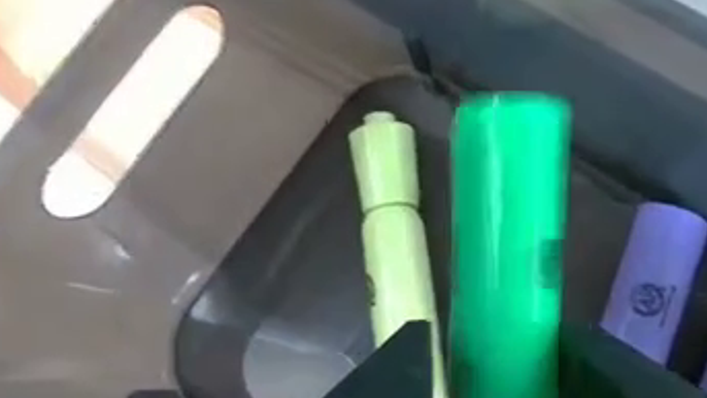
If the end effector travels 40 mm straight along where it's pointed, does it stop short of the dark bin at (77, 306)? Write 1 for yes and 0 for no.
1

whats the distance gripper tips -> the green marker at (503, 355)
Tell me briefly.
14 mm from the fingertips.

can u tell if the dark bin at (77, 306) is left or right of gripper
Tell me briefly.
Should be left.

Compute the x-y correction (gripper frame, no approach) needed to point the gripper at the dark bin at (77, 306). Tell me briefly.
The gripper should go 125 mm left and 40 mm down.

